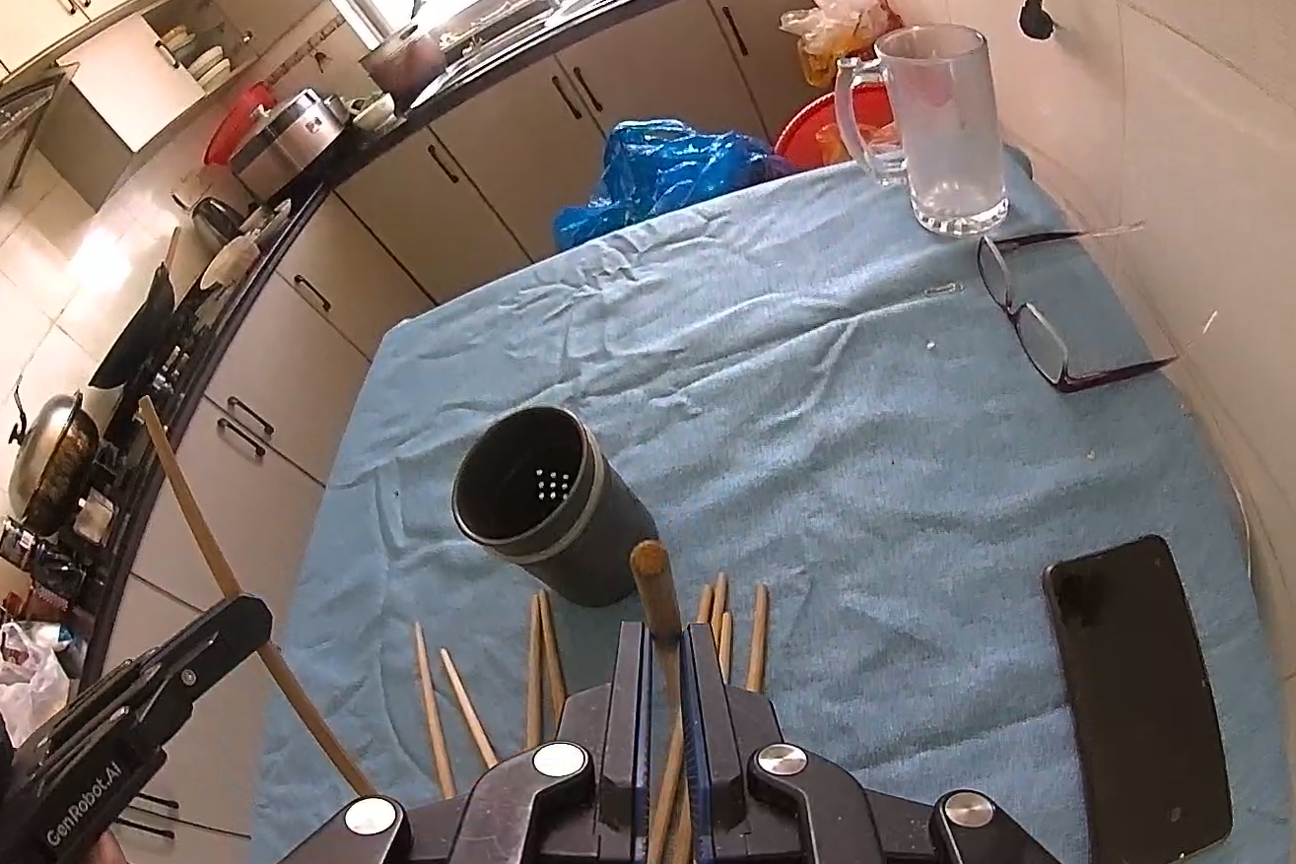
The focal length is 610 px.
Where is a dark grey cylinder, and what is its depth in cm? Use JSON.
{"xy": [537, 493], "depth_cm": 34.1}
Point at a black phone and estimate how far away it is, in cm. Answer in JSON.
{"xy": [1134, 791], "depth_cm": 17.8}
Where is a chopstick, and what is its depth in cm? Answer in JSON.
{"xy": [460, 694], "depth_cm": 36.0}
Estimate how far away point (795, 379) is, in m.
0.384
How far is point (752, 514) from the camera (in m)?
0.348
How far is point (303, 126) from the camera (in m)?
1.199
